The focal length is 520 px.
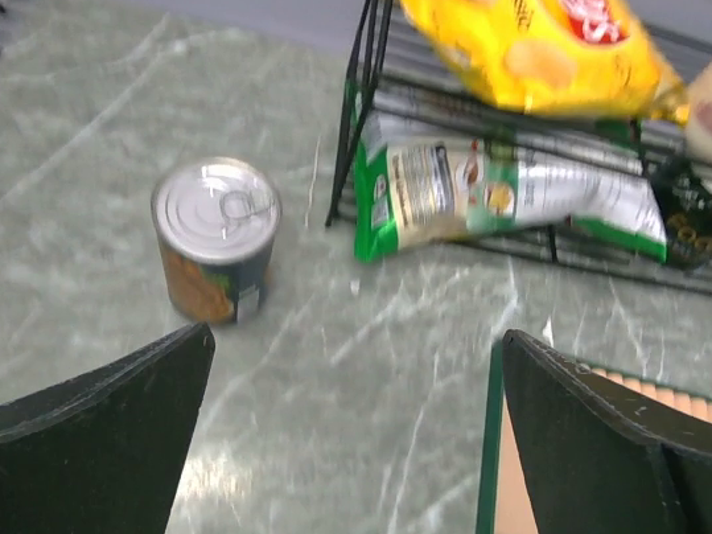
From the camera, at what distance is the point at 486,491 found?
14.27 inches

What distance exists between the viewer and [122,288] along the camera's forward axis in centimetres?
38.4

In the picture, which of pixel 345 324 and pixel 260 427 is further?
pixel 345 324

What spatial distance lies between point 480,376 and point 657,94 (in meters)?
0.246

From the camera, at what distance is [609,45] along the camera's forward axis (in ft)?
1.142

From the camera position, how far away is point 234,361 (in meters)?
0.377

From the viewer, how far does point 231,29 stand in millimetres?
535

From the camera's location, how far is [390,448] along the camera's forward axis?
0.372 m

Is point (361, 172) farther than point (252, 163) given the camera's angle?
No

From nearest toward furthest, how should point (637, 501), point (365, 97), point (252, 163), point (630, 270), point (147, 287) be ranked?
point (637, 501), point (365, 97), point (147, 287), point (252, 163), point (630, 270)

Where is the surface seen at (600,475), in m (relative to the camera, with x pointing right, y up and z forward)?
(0.040, -0.034, 0.081)

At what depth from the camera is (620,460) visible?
0.245 feet

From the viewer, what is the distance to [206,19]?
0.533 metres

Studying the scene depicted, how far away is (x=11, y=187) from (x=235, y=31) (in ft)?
0.867

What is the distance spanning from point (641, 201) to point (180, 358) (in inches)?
14.86

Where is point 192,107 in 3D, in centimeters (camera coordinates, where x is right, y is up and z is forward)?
(-14.8, 14.4, 47.6)

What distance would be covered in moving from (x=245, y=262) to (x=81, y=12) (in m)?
0.365

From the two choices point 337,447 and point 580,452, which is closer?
point 580,452

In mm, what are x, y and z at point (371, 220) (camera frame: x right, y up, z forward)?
(12, 35, 392)

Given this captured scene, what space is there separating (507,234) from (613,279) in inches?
4.57

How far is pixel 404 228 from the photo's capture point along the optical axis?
38.5 cm

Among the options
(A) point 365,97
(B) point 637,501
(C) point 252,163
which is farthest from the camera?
(C) point 252,163

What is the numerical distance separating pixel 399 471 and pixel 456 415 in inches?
2.48
